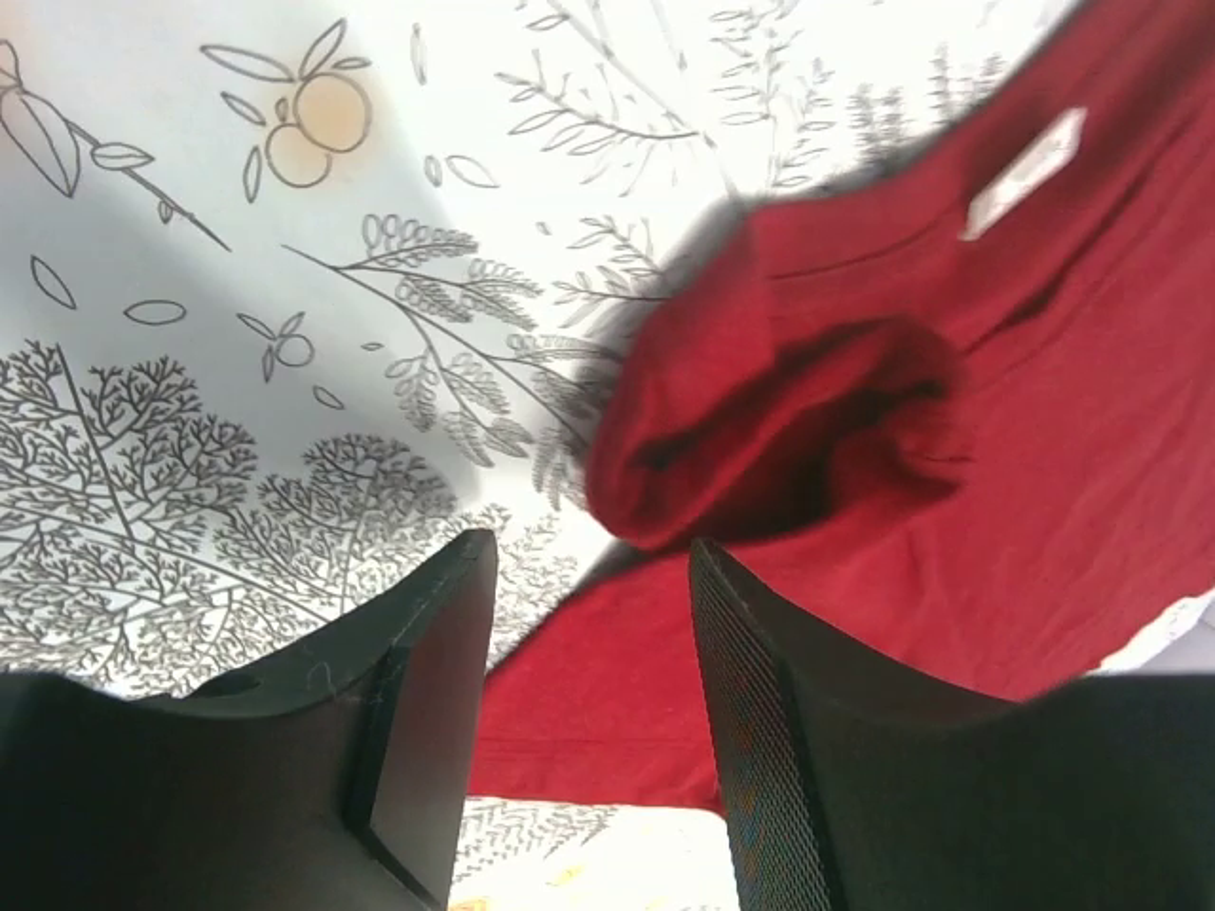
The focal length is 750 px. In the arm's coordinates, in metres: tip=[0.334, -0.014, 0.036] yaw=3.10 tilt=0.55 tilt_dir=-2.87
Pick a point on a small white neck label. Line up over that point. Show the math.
Small white neck label: at (1056, 147)
Where the gripper would land: (536, 487)
Offset right in the image ≈ 0.125 m
Offset up in the image ≈ 0.057 m
Image right, in the arm's axes = (cos(yaw), sin(yaw)) = (cos(3.10), sin(3.10)) = (-0.999, 0.042)
Image up, in the arm's axes = (-sin(yaw), cos(yaw)) = (-0.042, -0.999)
Move = offset right × image right + offset up × image up = 0.125 × (-0.999, 0.042) + 0.057 × (-0.042, -0.999) = (-0.127, -0.052) m
New position = tip + move = (0.334, -0.014) + (-0.127, -0.052) = (0.207, -0.066) m
Length of the move = √((-0.127)² + (-0.052)²) = 0.137 m
Lined up to begin with (within 0.02 m)? 0.137 ≥ 0.02, so no
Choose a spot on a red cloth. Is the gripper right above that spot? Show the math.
Red cloth: at (946, 437)
Where the gripper would land: (536, 487)
Offset right in the image ≈ 0.089 m
Offset up in the image ≈ 0.003 m
Image right, in the arm's axes = (cos(yaw), sin(yaw)) = (cos(3.10), sin(3.10)) = (-0.999, 0.042)
Image up, in the arm's axes = (-sin(yaw), cos(yaw)) = (-0.042, -0.999)
Move = offset right × image right + offset up × image up = 0.089 × (-0.999, 0.042) + 0.003 × (-0.042, -0.999) = (-0.089, 0.001) m
New position = tip + move = (0.334, -0.014) + (-0.089, 0.001) = (0.245, -0.013) m
Length of the move = √((-0.089)² + 0.001²) = 0.089 m
Lined up (within 0.02 m)? 0.089 ≥ 0.02, so no
